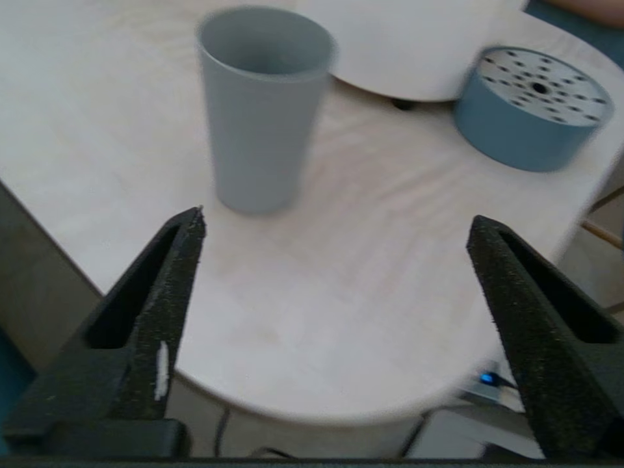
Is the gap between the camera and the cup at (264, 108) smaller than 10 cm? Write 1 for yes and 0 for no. 0
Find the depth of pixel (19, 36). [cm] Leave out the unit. 42.0
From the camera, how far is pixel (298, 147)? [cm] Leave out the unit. 26.6
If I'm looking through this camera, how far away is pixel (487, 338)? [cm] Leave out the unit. 27.1
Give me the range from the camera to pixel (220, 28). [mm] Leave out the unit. 248
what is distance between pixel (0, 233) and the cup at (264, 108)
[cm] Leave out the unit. 124.5
